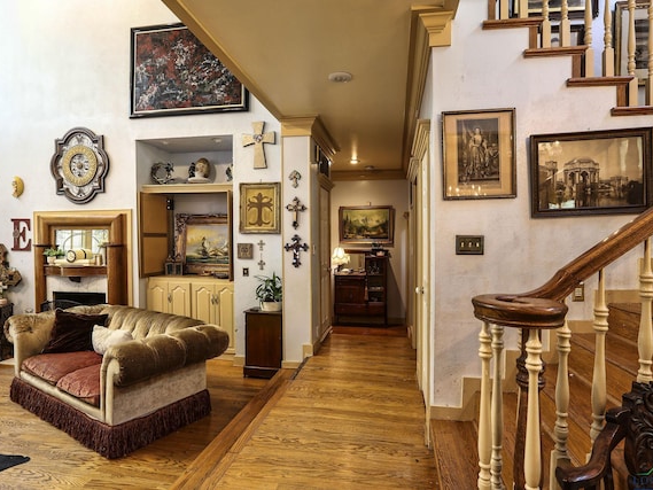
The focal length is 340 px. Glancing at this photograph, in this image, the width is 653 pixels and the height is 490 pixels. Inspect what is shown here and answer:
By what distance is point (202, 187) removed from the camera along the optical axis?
465cm

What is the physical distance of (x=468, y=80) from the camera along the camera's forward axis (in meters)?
2.01

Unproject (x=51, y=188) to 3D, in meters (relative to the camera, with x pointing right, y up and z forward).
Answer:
(-3.97, 0.81, 5.00)

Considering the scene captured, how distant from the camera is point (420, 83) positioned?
2.66 metres

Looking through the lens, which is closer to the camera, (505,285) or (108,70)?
(505,285)

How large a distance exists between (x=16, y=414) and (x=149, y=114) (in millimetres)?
3619

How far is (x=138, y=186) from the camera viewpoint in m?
4.69

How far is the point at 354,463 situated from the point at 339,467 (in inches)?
3.9

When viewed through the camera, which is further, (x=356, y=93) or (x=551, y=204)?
(x=356, y=93)

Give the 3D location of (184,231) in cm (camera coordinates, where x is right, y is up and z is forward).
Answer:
(-218, 21, 529)

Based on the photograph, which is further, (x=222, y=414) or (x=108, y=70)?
(x=108, y=70)

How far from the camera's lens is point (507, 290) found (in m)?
1.99

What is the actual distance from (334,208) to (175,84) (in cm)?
313

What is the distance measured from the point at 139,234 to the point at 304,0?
3.91 metres

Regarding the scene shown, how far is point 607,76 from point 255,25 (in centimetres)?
208

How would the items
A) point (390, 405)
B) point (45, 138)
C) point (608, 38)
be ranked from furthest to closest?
point (45, 138)
point (390, 405)
point (608, 38)

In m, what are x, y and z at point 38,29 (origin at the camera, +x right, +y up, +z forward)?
(-4.26, 3.19, 5.13)

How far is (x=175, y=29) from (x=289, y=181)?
2.83 metres

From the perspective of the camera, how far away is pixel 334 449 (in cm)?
216

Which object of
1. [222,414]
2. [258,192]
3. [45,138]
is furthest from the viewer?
[45,138]

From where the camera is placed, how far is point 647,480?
33.0 inches

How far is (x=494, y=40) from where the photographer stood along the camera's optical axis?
1979 millimetres

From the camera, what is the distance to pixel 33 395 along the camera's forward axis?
320 centimetres
